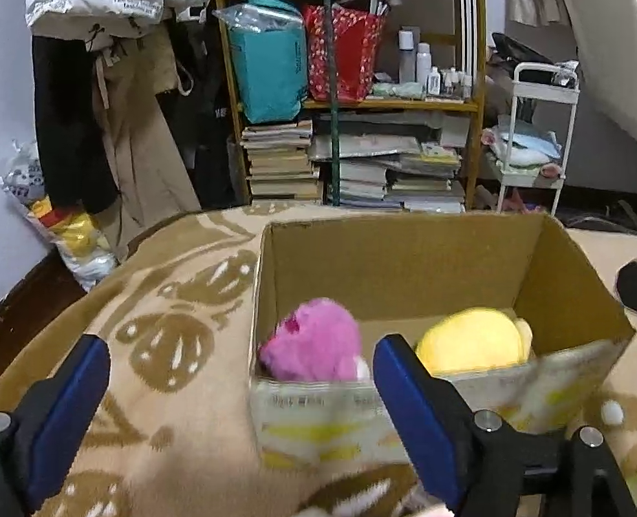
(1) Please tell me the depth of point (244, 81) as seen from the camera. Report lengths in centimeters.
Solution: approximately 92.5 cm
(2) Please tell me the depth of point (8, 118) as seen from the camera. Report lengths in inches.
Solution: approximately 31.3 in
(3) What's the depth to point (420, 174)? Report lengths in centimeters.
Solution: approximately 113.9 cm
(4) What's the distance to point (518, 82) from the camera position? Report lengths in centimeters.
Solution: approximately 78.1 cm
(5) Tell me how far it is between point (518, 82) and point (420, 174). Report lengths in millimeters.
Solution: approximately 426 mm
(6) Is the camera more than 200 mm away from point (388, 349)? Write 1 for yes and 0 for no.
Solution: 0
